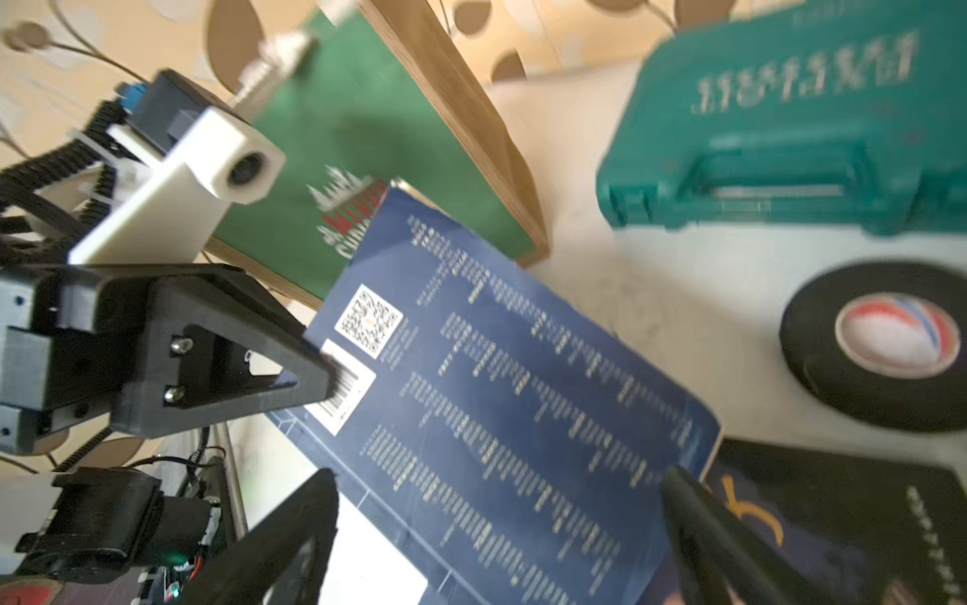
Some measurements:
in the image, relative to the green tool case at (797,116), is the navy book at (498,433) left or right?

left

Depth relative to the camera, the green tool case at (797,116) vs the navy book: closer or farther?

farther

Taking the navy book as the fixed target, in which direction, right or left, must the black tape roll travel within the frame?

left

